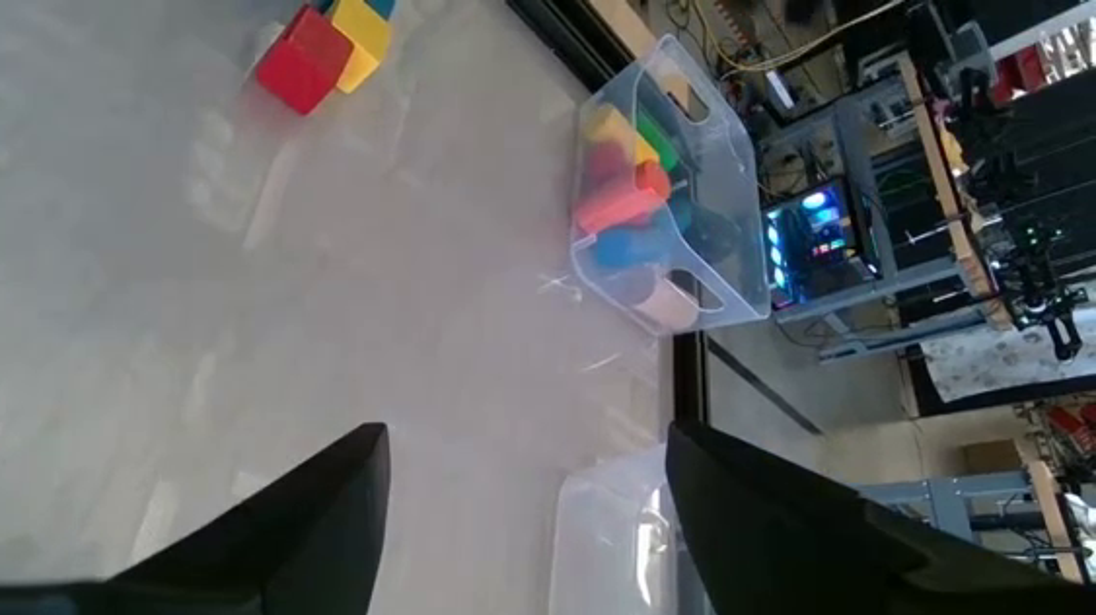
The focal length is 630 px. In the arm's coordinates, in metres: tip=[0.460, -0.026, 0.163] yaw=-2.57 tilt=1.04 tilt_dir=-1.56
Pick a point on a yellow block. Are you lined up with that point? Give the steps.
Yellow block: pixel (610, 127)
Spot straight below the gripper: (181, 555)
Error right in the picture: about 0.231 m
Error up in the picture: about 0.326 m
Picture right, in the arm's axes = (cos(yaw), sin(yaw)) = (cos(-2.57), sin(-2.57)) = (-0.841, -0.541)
Picture up, in the arm's axes = (-sin(yaw), cos(yaw)) = (0.541, -0.841)
Move = error right * picture right + error up * picture up = 0.231 * (-0.841, -0.541) + 0.326 * (0.541, -0.841) = (-0.018, -0.399) m
New position = tip + move = (0.460, -0.026) + (-0.018, -0.399) = (0.442, -0.425) m
Distance to move = sqrt((-0.018)^2 + (-0.399)^2) = 0.399 m
Lined up (within 0.02 m)? 0.399 >= 0.02, so no
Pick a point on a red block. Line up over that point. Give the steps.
Red block: pixel (302, 65)
Spot straight below the gripper: (181, 555)
Error right in the picture: about -0.003 m
Error up in the picture: about 0.210 m
Picture right, in the arm's axes = (cos(yaw), sin(yaw)) = (cos(-2.57), sin(-2.57)) = (-0.841, -0.541)
Picture up, in the arm's axes = (-sin(yaw), cos(yaw)) = (0.541, -0.841)
Move = error right * picture right + error up * picture up = -0.003 * (-0.841, -0.541) + 0.210 * (0.541, -0.841) = (0.116, -0.175) m
New position = tip + move = (0.460, -0.026) + (0.116, -0.175) = (0.576, -0.201) m
Distance to move = sqrt(0.116^2 + (-0.175)^2) = 0.210 m
Lined up before the move (within 0.02 m)? 0.210 >= 0.02, so no
